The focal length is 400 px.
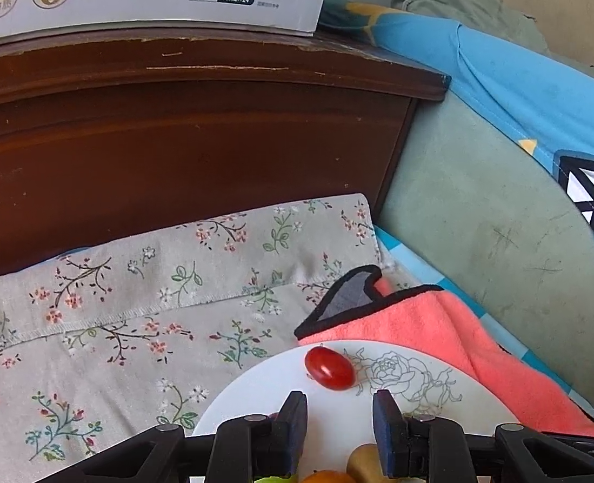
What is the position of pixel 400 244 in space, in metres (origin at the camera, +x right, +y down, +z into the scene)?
(0.105, 0.002, 0.401)

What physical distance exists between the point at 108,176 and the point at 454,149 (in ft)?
1.010

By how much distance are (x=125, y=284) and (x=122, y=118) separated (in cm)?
11.0

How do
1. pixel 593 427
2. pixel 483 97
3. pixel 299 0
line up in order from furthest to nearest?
pixel 483 97
pixel 299 0
pixel 593 427

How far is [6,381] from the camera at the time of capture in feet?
0.629

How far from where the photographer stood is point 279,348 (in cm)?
26.3

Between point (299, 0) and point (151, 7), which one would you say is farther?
point (299, 0)

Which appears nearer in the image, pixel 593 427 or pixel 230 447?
pixel 230 447

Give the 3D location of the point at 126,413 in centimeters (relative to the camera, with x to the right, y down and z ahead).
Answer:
(-9.7, 9.0, 19.4)

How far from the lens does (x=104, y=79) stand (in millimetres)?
209

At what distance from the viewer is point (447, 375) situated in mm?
232

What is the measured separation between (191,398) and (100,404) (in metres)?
0.055

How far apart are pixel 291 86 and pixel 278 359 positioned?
19.8cm

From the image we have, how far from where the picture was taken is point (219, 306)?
0.941 feet

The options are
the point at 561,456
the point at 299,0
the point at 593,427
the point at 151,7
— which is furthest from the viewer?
the point at 299,0

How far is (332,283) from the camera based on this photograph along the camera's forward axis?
1.135ft

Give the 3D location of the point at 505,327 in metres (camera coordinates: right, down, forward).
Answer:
(0.197, 0.078, 0.340)

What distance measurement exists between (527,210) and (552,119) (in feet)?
0.277

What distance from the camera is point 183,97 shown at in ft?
0.842

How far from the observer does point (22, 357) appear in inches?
8.26

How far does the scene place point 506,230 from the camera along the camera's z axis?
0.330 metres

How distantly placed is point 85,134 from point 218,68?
0.313ft
